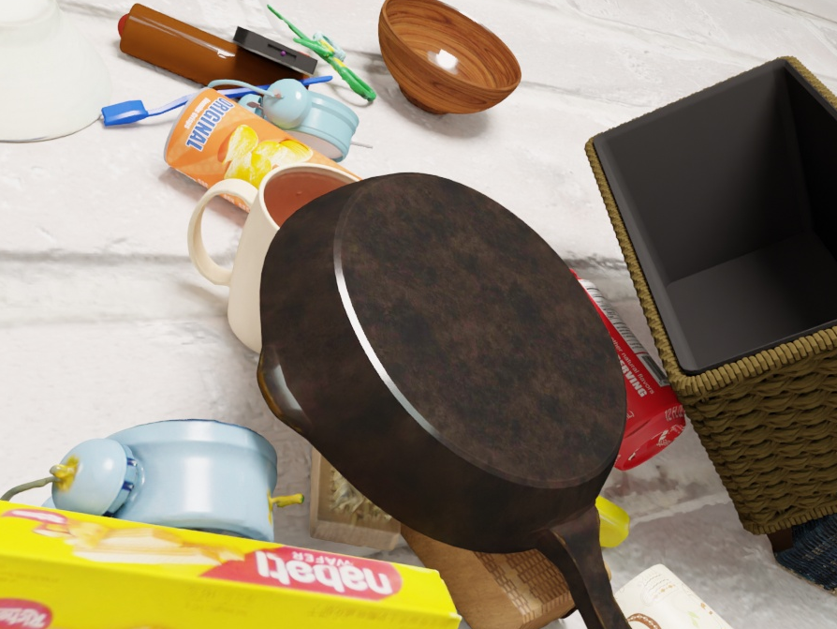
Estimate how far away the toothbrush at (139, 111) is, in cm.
65.8
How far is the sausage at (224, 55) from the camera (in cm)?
69.4
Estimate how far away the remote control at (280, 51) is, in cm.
71.0
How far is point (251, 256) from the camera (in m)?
0.483
